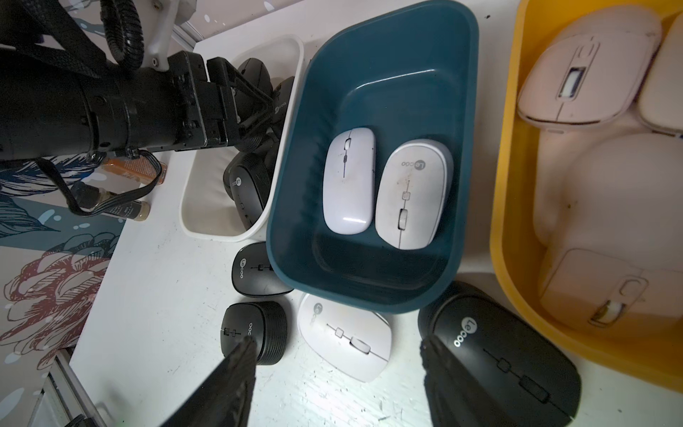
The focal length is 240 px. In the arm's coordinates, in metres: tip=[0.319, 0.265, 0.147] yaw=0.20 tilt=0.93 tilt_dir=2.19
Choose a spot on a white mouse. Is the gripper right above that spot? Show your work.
White mouse: pixel (354, 333)
Spot straight below the gripper: (415, 327)
Gap right in the image ~ -0.045 m
Gap up in the image ~ -0.005 m
Image right, in the arm's axes = (cos(yaw), sin(yaw)) = (cos(0.20), sin(0.20)) = (0.980, 0.199)
Image up, in the arm's axes = (-sin(yaw), cos(yaw)) = (-0.199, 0.980)
Move = gap right * image right + gap up * image up = -0.045 * (0.980, 0.199) + (-0.005) * (-0.199, 0.980) = (-0.043, -0.014) m
New position = tip + move = (0.319, 0.265) + (-0.043, -0.014) = (0.276, 0.251) m
Distance to move = sqrt((-0.043)**2 + (-0.014)**2) = 0.045 m
Lined up (within 0.02 m)? 0.045 >= 0.02, so no
